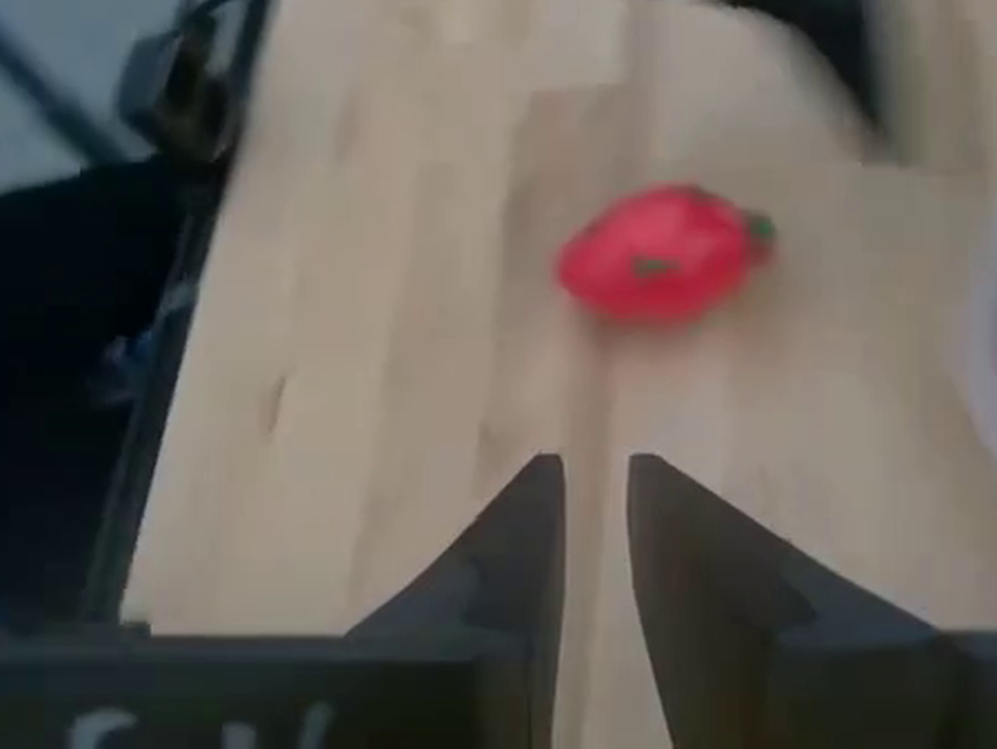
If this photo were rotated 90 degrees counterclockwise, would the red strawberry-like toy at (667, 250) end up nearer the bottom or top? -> top
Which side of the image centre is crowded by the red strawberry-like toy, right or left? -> right
